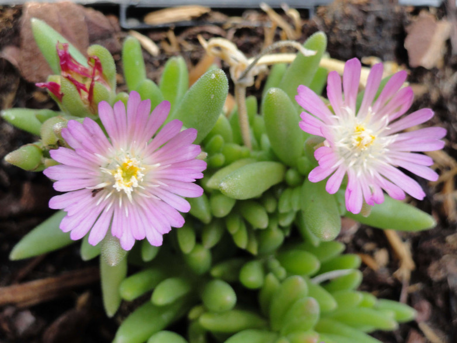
Please give distance of the yellow stamen cluster at (x=127, y=175) from the green succulent leaf at (x=395, y=216). Roughly is fine. Use a full sentence. The distance of the yellow stamen cluster at (x=127, y=175) from the green succulent leaf at (x=395, y=216) is about 7 cm.
I'd like to know the width of the ice plant flower at (x=125, y=173). Roughly is fine. Use a full sentence. A gripper closing on the ice plant flower at (x=125, y=173) needs an opening of about 4 cm.
Quick one: is the green succulent leaf at (x=395, y=216) under 2 cm wide? True or false? True
So how far away from us is the green succulent leaf at (x=395, y=216) in this picture? Roughly is fine. Use a full sentence. The green succulent leaf at (x=395, y=216) appears at a camera distance of 16 cm.
Estimate the physical length of the flower stem at (x=243, y=114) from the picture. Roughly is fine. Use a full sentence. The maximum extent of the flower stem at (x=243, y=114) is roughly 2 cm.
